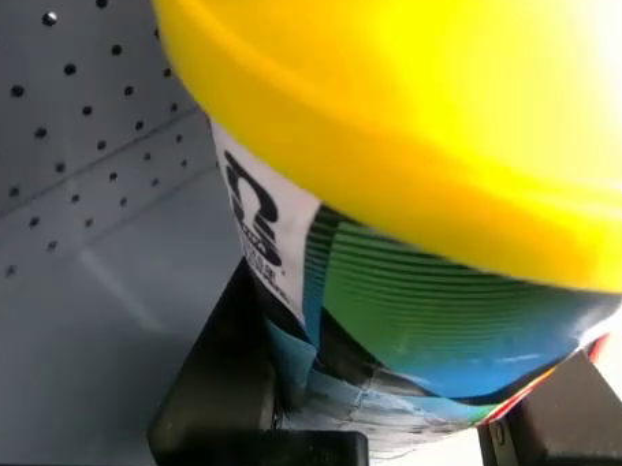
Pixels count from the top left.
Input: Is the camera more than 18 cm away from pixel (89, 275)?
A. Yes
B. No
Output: A
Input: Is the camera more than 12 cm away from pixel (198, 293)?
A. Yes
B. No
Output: A
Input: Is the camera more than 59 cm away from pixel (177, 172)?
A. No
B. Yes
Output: A
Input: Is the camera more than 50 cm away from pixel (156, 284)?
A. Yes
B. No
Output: B
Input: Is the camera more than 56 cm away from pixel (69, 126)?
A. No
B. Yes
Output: A
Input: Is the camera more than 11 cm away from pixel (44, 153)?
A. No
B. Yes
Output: B
